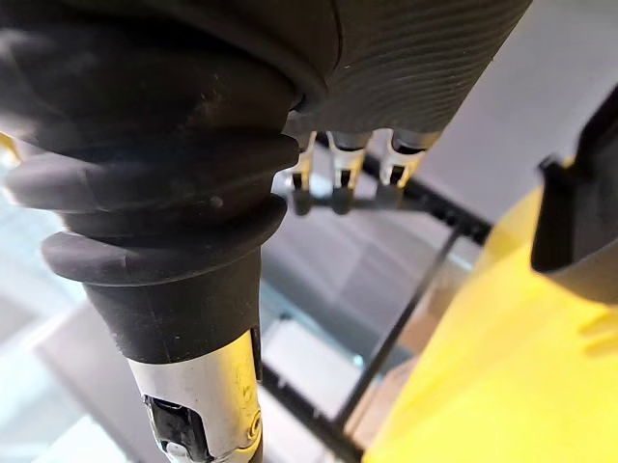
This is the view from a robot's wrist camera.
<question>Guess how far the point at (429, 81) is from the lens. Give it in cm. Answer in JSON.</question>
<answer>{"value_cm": 7.5}</answer>
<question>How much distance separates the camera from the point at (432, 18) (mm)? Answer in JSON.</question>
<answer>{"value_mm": 60}</answer>
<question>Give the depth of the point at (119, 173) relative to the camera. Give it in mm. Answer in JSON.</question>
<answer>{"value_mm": 47}</answer>
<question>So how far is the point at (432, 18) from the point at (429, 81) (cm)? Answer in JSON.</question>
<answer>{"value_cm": 1.7}</answer>
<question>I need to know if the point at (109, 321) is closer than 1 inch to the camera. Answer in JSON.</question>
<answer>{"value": false}</answer>
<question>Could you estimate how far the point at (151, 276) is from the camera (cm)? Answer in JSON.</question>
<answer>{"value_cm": 5.7}</answer>
